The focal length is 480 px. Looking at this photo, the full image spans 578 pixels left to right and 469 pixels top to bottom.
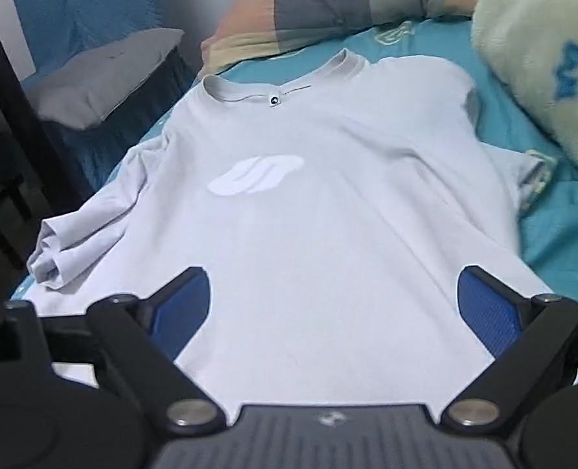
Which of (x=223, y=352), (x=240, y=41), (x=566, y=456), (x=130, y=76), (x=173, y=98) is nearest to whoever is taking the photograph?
(x=566, y=456)

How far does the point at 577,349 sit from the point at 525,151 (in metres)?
0.345

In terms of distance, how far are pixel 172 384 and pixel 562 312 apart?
74mm

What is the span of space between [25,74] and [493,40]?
6.236ft

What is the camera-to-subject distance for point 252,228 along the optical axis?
407 mm

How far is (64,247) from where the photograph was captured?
1.570 feet

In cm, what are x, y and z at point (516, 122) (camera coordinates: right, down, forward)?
(21.4, -10.1, 40.8)

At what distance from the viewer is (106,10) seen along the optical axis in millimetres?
1126

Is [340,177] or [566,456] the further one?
[340,177]

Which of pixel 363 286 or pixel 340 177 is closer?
pixel 363 286

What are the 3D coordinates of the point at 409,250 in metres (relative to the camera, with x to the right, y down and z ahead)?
(0.081, 0.012, 0.317)

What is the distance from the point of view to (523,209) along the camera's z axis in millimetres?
332

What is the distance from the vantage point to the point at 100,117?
0.893 m

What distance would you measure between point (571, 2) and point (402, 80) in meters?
0.235

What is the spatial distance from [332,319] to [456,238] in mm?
94

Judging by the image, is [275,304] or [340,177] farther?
[340,177]

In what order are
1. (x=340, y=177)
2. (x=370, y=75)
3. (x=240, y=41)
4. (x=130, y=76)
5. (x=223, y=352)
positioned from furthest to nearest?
(x=130, y=76)
(x=240, y=41)
(x=370, y=75)
(x=340, y=177)
(x=223, y=352)

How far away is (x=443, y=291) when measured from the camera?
28.0 cm

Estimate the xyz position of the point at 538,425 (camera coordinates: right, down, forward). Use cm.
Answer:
(3.1, 2.6, 5.3)

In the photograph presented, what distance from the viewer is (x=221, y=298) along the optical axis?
345 millimetres

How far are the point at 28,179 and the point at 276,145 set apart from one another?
3.046 feet

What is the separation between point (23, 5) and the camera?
1349mm

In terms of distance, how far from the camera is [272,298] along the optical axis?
329 mm
